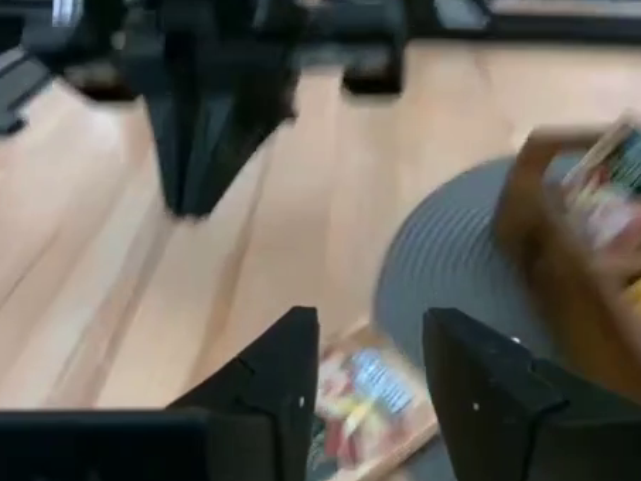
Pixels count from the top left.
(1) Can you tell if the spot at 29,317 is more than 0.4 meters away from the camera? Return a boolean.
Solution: false
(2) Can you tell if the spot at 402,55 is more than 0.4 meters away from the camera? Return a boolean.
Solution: false
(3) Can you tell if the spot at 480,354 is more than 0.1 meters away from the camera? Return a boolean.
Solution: false
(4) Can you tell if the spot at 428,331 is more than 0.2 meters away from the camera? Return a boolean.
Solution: false
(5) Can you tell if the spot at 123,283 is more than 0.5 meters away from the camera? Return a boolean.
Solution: false
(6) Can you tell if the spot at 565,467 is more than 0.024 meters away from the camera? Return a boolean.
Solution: true
